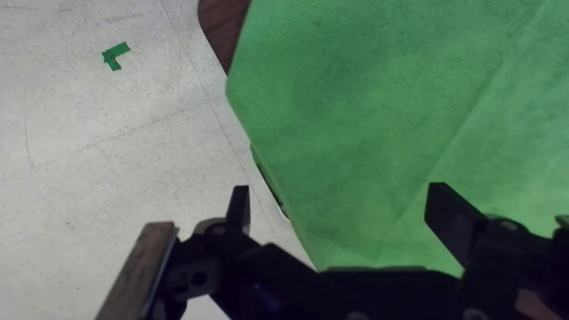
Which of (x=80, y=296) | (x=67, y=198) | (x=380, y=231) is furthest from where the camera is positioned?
(x=80, y=296)

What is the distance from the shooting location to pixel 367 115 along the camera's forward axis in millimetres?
200

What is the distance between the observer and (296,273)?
0.086m

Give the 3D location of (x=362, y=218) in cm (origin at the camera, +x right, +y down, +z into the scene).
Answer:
(5.8, 4.2, 24.1)

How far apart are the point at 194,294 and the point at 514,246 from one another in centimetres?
10.5

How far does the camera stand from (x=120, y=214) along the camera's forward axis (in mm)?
1090

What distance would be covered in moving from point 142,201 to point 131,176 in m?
0.095

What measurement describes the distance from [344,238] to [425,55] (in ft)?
0.465

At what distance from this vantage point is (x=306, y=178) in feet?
0.738

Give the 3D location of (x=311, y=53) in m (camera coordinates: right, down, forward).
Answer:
(0.015, -0.061, 0.183)

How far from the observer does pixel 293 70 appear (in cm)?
18.9

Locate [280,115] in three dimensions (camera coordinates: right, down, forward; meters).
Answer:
(-0.003, -0.028, 0.203)

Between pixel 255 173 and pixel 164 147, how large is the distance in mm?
285

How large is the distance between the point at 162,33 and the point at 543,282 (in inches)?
35.15

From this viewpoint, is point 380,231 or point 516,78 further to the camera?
point 380,231

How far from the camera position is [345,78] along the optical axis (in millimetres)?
189

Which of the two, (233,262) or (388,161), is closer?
(233,262)

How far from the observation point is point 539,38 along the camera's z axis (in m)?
0.178

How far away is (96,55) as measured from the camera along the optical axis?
84.4 centimetres

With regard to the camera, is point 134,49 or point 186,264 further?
point 134,49

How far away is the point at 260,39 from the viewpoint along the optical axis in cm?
18.1

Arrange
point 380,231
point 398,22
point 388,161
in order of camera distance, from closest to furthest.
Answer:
point 398,22 < point 388,161 < point 380,231
